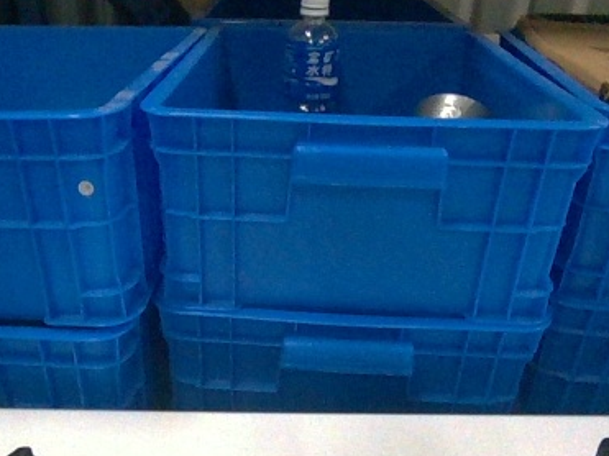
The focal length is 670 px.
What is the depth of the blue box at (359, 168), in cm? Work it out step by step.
Physical span ≈ 29.1 cm
Endpoints: (158, 162), (579, 175)
Span in the image = √((579 - 158)² + (175 - 162)²) = 421 px
Depth = focal length × physical span / span in the image = 670 × 29.1 / 421 = 46.3 cm
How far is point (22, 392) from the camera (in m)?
0.523
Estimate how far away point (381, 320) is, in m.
0.511
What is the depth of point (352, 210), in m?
0.470
